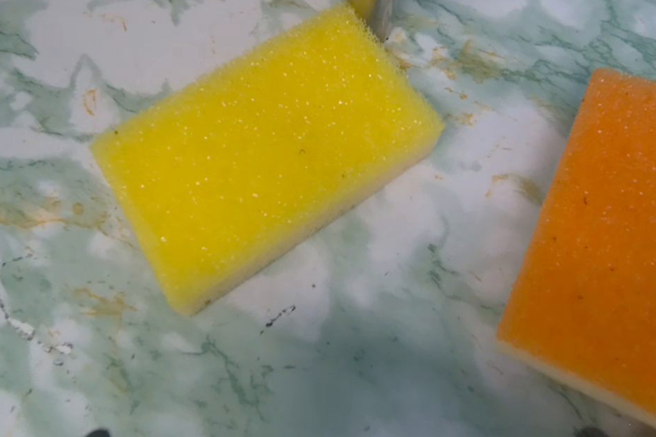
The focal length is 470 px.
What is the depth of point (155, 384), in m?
0.160
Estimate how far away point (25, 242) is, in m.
0.176
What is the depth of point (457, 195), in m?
0.191
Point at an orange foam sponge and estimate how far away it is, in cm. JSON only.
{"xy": [639, 301], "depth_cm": 14.8}
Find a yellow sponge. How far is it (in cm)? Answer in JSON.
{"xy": [252, 155], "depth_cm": 17.1}
